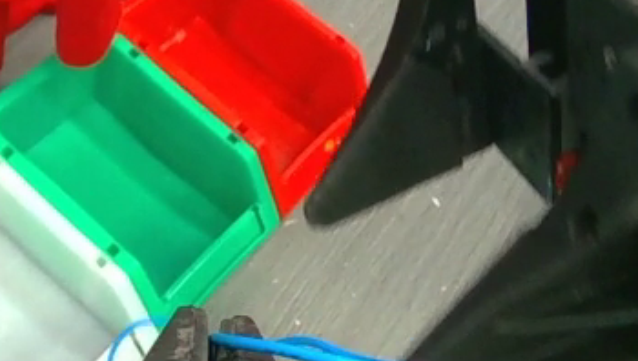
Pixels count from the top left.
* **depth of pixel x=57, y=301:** 19.7 inches.
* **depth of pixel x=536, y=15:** 10.5 inches.
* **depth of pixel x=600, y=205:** 7.9 inches.
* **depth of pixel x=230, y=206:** 22.1 inches.
